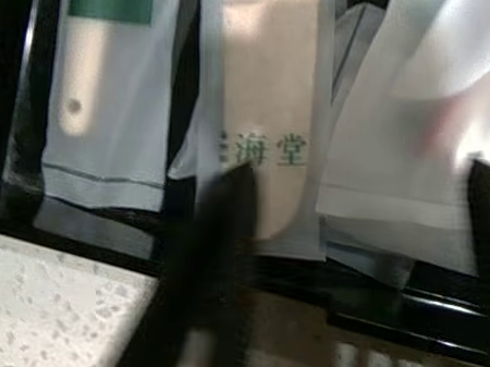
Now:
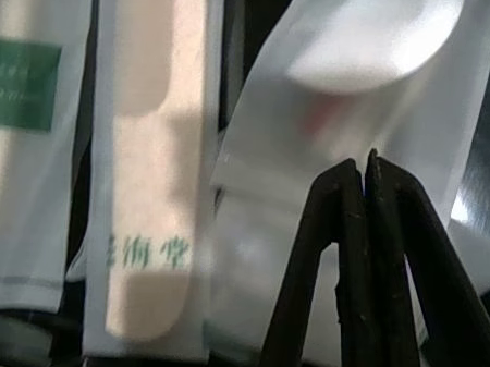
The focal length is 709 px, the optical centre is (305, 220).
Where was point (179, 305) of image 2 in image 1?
[294, 204]
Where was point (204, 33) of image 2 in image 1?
out of view
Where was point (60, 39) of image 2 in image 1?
out of view
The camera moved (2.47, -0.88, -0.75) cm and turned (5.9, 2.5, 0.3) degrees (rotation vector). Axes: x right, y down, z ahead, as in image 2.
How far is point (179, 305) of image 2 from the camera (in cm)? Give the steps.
Match in image 1: (294, 204)
Lens distortion: small
Without the rotation = (294, 204) rotated by (-5.9, -2.5, -0.3) degrees = (263, 277)
Parallax in x = 263 - 179 = 84 px
Pixels from centre = 263 - 305 = -42 px
Depth = (focal length * move right - pixels from centre * move ahead) / parallax = (709 * 2.47 - (-42) * (-0.75)) / 84 = (1751.23 - 31.5) / 84 = 1719.73 / 84 = 20.5 cm
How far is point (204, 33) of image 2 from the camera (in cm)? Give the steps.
Match in image 1: out of view, so can't triangulate
Estimated depth ~ 21.0 cm
